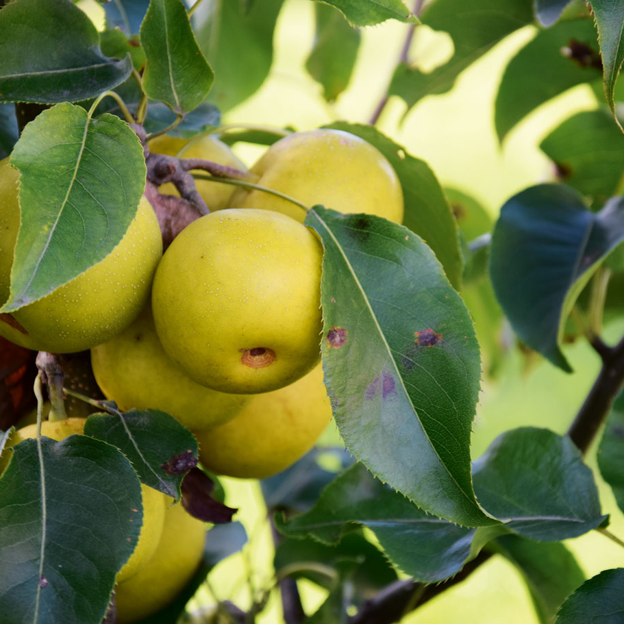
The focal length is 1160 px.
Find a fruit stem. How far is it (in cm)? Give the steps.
Location: (252, 187)
Opposite edges: (190, 173), (309, 206)
Span in pixels = sqrt((309 - 190)^2 + (206 - 173)^2) = 123 px
Physical span ≈ 4.4 cm
Depth = focal length * physical span / span in pixels = 1160 * 4.4 / 123 = 41.5 cm
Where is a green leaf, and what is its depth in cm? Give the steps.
Location: (398, 362)
Opposite edges: (356, 216), (445, 517)
Span in pixels = sqrt((445 - 356)^2 + (517 - 216)^2) = 314 px
Physical span ≈ 10.2 cm
Depth = focal length * physical span / span in pixels = 1160 * 10.2 / 314 = 37.7 cm
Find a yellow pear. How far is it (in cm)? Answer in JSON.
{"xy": [70, 300], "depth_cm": 37.0}
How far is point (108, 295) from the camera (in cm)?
37.6
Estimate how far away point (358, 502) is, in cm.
47.8
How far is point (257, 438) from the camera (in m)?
0.460
